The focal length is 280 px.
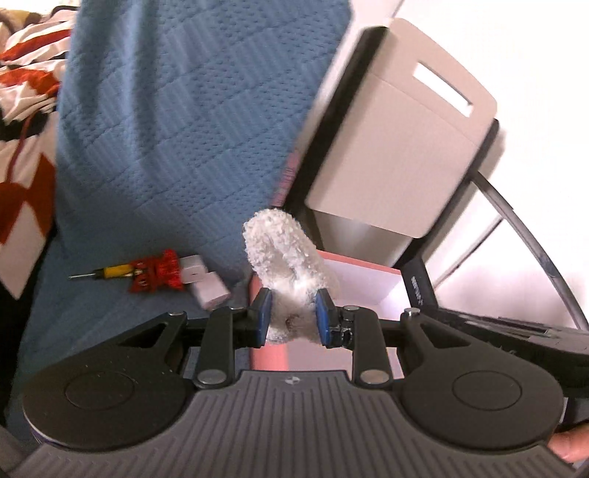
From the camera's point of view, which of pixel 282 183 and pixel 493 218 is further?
pixel 493 218

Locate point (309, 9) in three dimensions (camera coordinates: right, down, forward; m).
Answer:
(0.019, -0.272, 0.265)

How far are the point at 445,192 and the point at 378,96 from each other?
0.841 feet

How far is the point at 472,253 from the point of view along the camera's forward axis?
0.52 m

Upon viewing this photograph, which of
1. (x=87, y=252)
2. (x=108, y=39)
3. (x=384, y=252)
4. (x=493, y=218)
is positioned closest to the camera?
(x=108, y=39)

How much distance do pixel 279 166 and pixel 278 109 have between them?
0.276 feet

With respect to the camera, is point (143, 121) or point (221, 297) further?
point (221, 297)

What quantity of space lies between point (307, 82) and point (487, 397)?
36.5 centimetres

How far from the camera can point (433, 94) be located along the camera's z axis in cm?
37.2

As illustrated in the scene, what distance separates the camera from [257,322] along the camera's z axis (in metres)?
0.10

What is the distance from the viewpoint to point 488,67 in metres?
0.51

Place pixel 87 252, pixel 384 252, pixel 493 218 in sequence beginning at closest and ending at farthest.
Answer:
pixel 87 252 → pixel 493 218 → pixel 384 252

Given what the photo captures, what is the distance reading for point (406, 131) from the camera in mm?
407

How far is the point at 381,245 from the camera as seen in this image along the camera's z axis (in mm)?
811

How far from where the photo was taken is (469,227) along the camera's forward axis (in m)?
0.54

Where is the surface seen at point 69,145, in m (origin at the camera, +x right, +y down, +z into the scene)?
(-0.325, -0.121, 0.290)

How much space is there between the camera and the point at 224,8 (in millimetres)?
249

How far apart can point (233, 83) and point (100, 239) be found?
33.0cm

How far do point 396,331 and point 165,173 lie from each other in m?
0.37

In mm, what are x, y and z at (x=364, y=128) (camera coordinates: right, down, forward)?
(108, -153, 396)

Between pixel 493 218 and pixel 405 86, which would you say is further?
pixel 493 218

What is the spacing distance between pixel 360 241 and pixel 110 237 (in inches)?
30.34

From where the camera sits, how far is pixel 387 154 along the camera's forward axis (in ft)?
1.41
